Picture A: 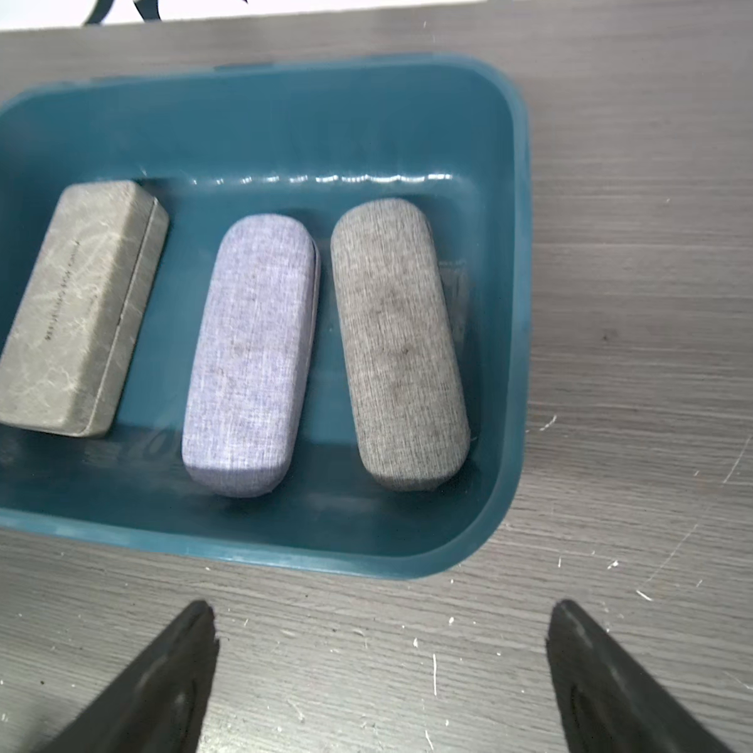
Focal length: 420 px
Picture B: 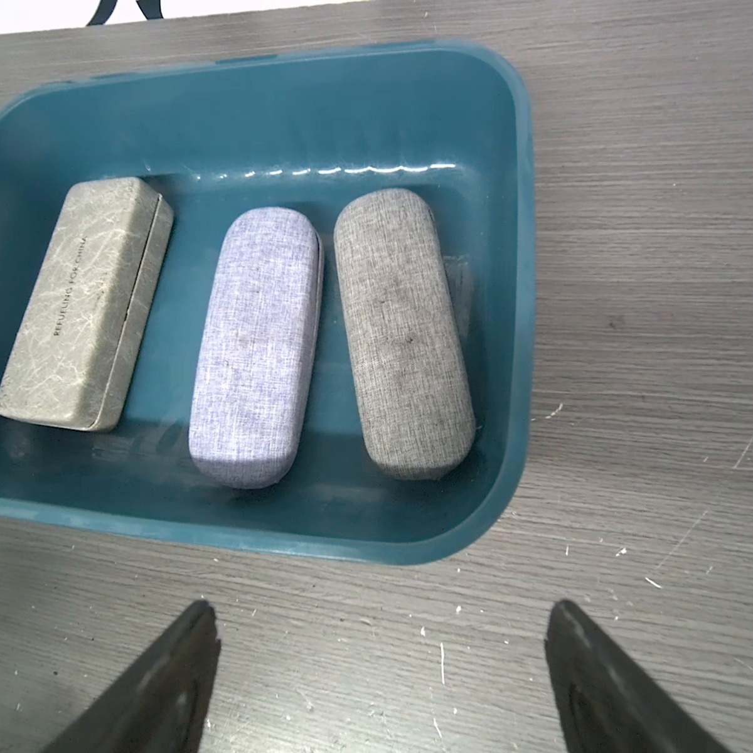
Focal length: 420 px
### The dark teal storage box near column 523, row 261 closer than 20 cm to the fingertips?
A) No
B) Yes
B

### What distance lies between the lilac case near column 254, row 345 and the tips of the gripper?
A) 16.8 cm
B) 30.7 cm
A

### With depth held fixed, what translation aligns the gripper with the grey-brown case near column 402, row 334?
0.1 cm right, then 1.1 cm up

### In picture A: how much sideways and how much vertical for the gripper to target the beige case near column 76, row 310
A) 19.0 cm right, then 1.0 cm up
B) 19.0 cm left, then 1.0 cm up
B

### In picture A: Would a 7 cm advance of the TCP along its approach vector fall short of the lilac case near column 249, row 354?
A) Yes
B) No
A

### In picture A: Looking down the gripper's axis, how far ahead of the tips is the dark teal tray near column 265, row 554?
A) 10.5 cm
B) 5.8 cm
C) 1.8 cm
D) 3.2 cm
B

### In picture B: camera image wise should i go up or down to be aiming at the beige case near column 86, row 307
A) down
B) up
B

